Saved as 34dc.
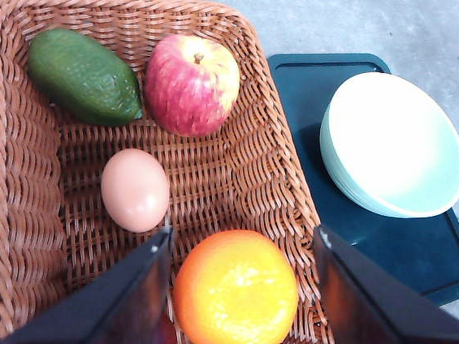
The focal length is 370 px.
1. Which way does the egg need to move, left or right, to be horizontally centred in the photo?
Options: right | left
right
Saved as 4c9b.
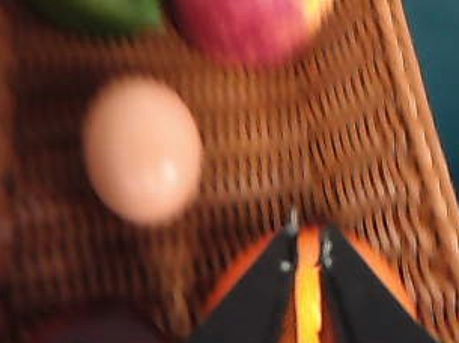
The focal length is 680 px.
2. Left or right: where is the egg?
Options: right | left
left
